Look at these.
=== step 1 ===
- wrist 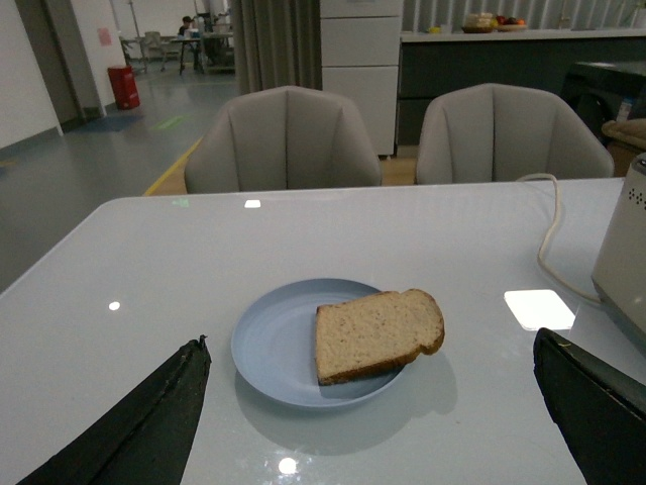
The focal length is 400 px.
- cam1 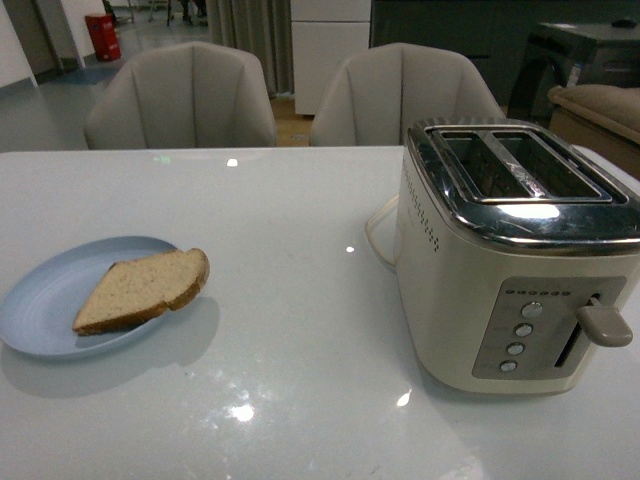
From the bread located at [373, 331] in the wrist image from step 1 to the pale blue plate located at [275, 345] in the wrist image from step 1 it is 113 millimeters.
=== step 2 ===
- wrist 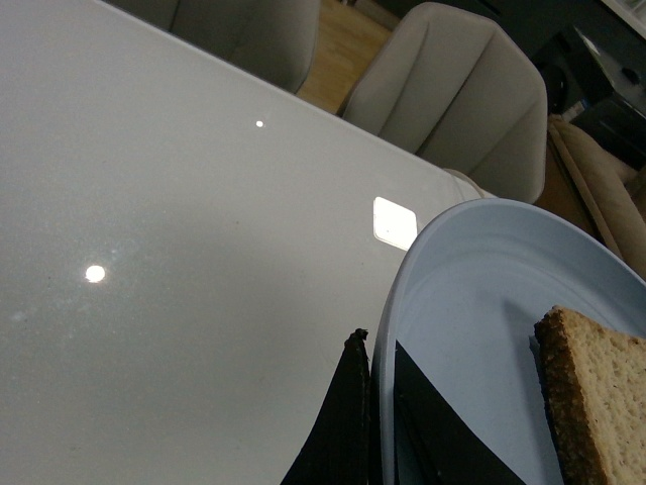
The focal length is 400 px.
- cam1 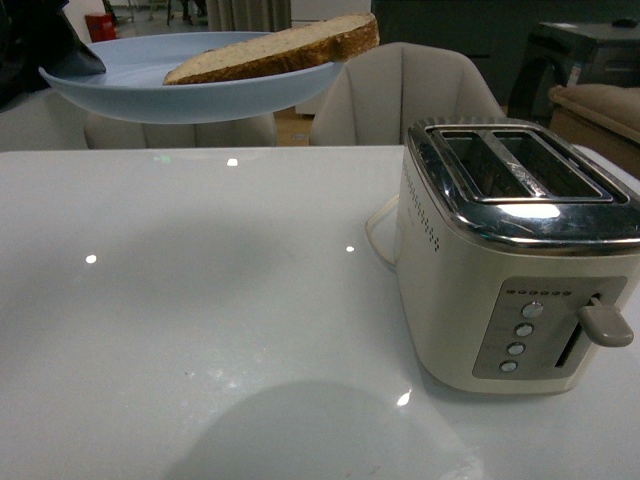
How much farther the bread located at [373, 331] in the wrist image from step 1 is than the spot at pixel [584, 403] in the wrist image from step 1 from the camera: 339 millimeters.
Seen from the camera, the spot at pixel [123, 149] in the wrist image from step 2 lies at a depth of 409 millimeters.
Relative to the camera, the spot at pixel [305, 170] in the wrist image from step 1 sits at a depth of 1020 millimeters.
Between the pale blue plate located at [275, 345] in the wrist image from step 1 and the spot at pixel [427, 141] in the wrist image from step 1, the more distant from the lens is the spot at pixel [427, 141] in the wrist image from step 1.
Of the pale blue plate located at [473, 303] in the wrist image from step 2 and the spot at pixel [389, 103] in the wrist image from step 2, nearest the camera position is the pale blue plate located at [473, 303] in the wrist image from step 2.
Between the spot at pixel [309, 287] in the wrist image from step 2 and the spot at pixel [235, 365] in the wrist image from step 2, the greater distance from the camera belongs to the spot at pixel [309, 287] in the wrist image from step 2.
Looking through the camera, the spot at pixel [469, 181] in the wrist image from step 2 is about 717 millimeters away.
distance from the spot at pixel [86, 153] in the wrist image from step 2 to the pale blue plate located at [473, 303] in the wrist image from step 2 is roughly 387 millimeters
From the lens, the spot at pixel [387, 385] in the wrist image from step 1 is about 364 millimeters away.
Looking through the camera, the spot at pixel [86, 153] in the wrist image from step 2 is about 386 millimeters away.
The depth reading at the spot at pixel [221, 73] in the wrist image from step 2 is 553 millimeters.
